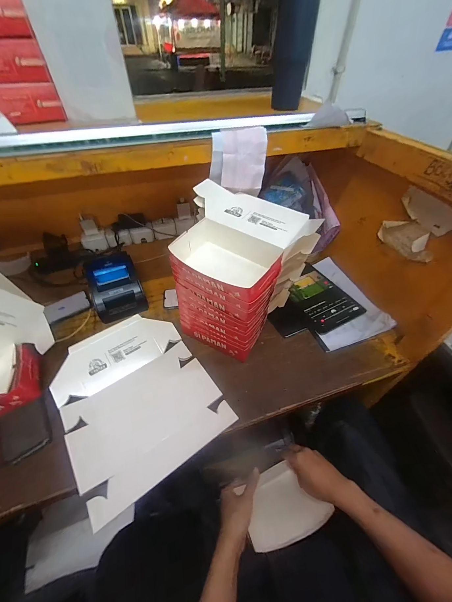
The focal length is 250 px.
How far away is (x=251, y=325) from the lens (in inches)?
19.23

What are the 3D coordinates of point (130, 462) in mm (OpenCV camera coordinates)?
(-174, 293, 451)

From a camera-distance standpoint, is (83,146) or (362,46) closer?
(83,146)

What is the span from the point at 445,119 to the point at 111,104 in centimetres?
145.6

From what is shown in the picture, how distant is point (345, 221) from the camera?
2.294 feet

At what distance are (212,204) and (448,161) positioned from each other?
0.415m

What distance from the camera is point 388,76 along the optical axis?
1150 millimetres

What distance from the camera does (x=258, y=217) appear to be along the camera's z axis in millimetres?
494

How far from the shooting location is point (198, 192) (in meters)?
0.494

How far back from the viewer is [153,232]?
912 mm

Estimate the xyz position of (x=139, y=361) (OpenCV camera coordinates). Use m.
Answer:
(-0.201, 0.141, 0.581)

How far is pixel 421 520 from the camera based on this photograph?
1.504 feet

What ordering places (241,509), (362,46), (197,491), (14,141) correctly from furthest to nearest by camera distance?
1. (362,46)
2. (197,491)
3. (241,509)
4. (14,141)

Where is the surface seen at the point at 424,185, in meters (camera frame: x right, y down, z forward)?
(0.379, -0.221, 0.473)

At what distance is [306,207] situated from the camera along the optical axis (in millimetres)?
810

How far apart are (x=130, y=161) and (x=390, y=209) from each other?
56.5 cm

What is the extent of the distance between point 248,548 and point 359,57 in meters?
1.843

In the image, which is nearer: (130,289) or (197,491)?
(130,289)

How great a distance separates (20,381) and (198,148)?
57.0cm

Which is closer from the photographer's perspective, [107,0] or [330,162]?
[107,0]

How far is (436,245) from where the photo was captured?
48.5 centimetres

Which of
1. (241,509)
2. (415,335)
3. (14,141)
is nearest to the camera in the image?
(14,141)

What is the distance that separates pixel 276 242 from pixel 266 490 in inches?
22.21
